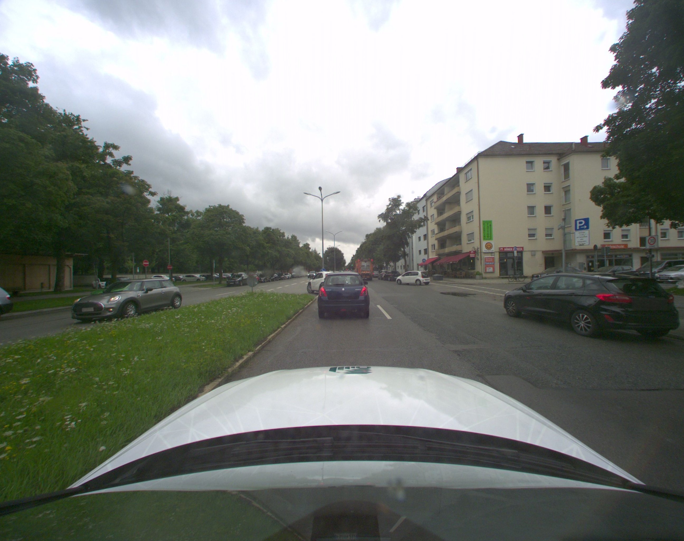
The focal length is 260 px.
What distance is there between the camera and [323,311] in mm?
8023

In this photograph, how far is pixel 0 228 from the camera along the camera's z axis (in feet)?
39.5

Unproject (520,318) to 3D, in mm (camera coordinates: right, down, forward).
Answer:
(5442, 1530, 8000)

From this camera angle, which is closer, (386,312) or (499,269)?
(386,312)

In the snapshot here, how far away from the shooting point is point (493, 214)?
101 ft

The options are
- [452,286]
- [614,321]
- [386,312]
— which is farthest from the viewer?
[452,286]

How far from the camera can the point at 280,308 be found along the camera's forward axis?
7.97m

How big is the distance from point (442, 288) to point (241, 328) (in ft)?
61.2

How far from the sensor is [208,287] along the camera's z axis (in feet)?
101

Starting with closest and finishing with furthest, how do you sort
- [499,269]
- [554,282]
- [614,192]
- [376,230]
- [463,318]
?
[554,282] → [463,318] → [614,192] → [499,269] → [376,230]

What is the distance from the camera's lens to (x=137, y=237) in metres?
19.7

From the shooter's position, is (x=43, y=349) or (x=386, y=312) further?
(x=386, y=312)

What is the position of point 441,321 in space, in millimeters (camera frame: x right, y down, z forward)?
(2811, 1530, 7603)

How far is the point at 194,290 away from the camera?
1050 inches

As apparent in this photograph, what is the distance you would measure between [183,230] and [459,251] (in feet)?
144

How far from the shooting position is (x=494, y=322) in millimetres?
7380

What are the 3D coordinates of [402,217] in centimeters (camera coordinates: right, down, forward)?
(805, -738, 3718)

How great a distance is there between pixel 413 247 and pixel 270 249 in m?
33.0

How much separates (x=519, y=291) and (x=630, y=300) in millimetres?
2853

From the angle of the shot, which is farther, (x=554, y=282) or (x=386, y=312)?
(x=386, y=312)

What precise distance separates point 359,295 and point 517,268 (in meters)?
30.5

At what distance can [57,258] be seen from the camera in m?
22.4

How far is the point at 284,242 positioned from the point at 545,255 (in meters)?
48.6
